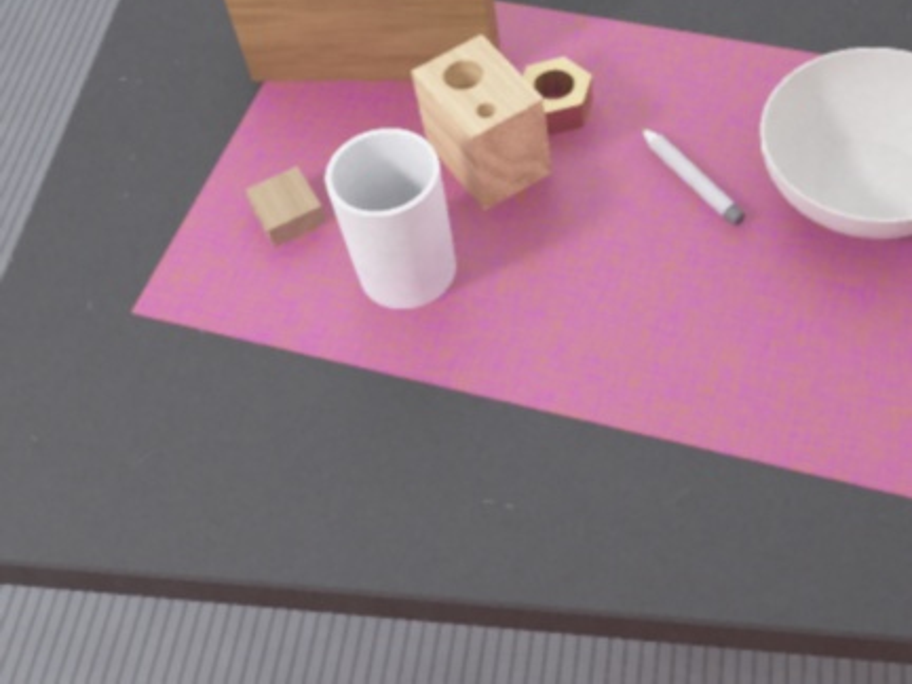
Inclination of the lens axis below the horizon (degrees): 55
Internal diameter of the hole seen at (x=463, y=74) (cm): 2.3
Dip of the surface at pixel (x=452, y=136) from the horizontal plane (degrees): 89
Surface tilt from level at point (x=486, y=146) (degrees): 90
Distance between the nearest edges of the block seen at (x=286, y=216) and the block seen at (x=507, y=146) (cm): 7.4
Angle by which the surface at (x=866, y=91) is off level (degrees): 52
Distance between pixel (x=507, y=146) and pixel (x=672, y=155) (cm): 9.5
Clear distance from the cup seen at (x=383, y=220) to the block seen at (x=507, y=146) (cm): 2.8
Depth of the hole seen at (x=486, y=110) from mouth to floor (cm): 0.9
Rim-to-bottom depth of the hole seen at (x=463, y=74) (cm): 1.9
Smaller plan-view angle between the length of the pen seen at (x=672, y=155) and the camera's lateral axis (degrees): 57
